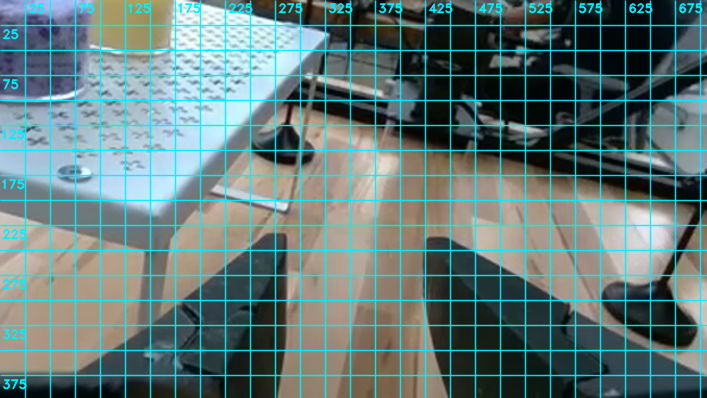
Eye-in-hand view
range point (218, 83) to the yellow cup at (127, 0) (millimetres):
66
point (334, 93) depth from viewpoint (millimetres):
831
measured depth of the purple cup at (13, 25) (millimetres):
195
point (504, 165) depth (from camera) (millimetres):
766
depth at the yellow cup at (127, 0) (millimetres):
280
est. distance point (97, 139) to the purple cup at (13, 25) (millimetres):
54
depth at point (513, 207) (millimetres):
645
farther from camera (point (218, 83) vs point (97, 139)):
point (218, 83)
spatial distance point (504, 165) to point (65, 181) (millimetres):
667
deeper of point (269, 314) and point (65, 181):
point (65, 181)
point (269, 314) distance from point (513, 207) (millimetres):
596
